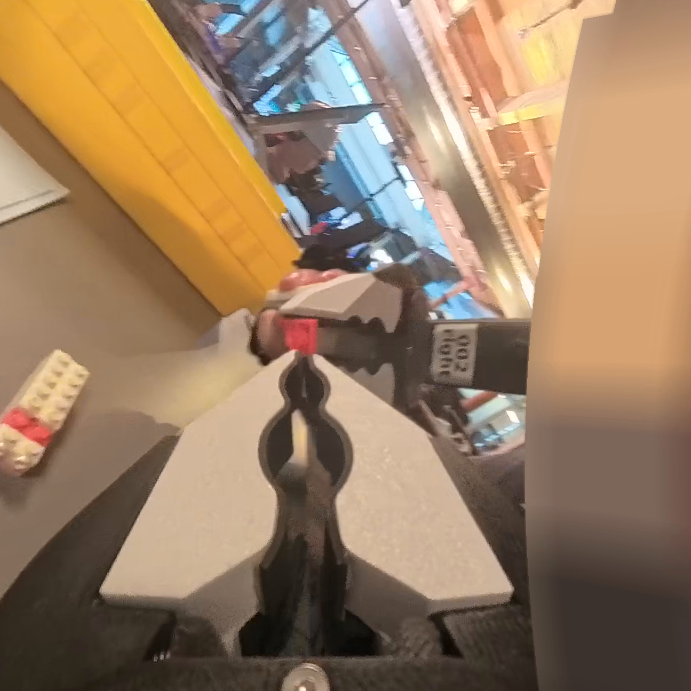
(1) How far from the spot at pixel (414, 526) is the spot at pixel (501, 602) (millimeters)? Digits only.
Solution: 17
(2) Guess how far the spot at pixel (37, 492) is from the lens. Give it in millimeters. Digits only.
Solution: 139
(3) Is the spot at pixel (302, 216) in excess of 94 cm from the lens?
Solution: Yes.
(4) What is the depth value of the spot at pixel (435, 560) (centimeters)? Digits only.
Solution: 6.7
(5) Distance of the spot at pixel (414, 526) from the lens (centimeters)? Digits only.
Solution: 7.3
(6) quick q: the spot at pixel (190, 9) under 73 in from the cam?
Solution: No.
